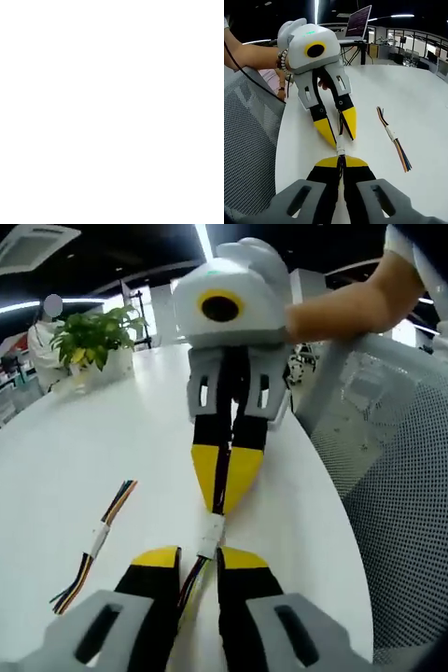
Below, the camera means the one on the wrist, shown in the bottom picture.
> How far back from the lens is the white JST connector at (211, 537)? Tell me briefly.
Around 12.0 centimetres.
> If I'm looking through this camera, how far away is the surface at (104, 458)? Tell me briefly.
The depth is 23.5 centimetres.
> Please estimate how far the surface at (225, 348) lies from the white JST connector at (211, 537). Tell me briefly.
Looks like 14.1 centimetres.
